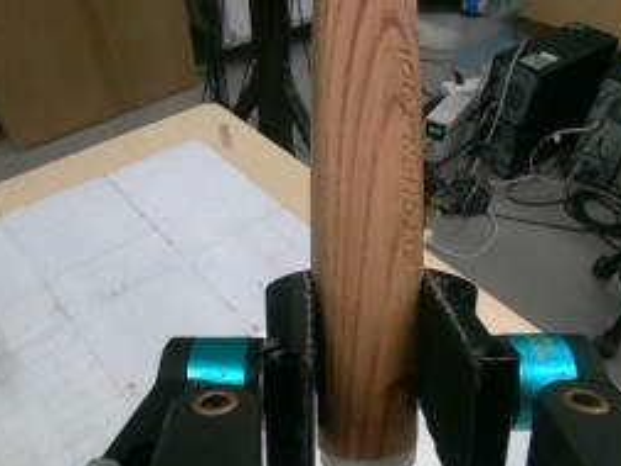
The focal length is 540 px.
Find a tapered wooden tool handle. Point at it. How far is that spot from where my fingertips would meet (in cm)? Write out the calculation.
Where the fingertips would meet: pixel (352, 326), depth ≈ 11.2 cm
Tapered wooden tool handle: pixel (365, 141), depth ≈ 9.3 cm
Forward = object depth - fingertip depth = 9.3 - 11.2 = -1.9 cm
Right of the fingertips ≈ 0.1 cm
Down from the fingertips ≈ -3.3 cm
Distance = sqrt(forward^2 + right^2 + down^2) = sqrt((-1.9)^2 + 0.1^2 + (-3.3)^2) = 3.8 cm
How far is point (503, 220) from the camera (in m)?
1.594
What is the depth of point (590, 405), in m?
0.070
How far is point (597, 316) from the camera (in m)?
1.348
